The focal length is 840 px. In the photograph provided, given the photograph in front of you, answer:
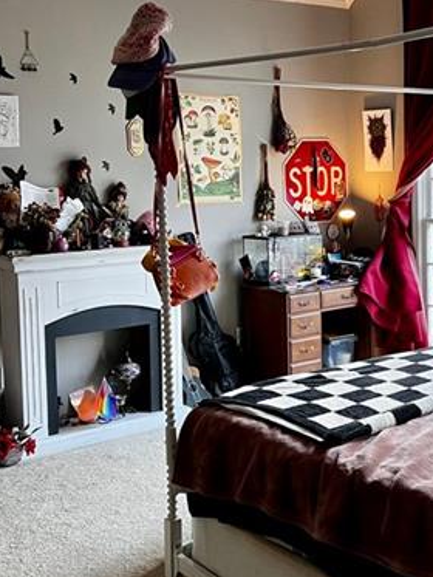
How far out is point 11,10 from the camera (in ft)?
14.9

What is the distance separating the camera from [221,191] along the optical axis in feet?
17.7

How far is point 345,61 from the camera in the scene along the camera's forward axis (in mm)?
5866

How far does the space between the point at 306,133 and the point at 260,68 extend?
1.84 ft

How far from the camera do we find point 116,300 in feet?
15.6

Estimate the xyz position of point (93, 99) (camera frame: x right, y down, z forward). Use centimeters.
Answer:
(-70, -108, 482)

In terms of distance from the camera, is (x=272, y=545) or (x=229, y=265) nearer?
(x=272, y=545)

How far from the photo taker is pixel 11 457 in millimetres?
4397

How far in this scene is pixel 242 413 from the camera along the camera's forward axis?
267cm

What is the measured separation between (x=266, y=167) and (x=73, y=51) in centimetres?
150

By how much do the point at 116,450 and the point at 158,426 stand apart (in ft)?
1.44

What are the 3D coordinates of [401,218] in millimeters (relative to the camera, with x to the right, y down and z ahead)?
(1217, -458, 5411)

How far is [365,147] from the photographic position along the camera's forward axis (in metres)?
5.77

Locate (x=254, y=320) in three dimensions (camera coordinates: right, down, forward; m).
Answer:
(0.25, 0.21, 5.44)

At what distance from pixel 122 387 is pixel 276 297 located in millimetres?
1074

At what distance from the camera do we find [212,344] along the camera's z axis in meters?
5.25

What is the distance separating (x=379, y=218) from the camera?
5.75 meters

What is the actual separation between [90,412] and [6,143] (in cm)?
155

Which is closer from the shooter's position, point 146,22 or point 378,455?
point 378,455

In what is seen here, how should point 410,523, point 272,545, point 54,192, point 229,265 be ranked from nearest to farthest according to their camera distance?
point 410,523, point 272,545, point 54,192, point 229,265

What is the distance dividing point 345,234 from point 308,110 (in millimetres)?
910

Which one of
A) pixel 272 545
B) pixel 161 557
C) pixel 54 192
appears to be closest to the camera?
pixel 272 545

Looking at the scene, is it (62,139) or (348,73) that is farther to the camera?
(348,73)
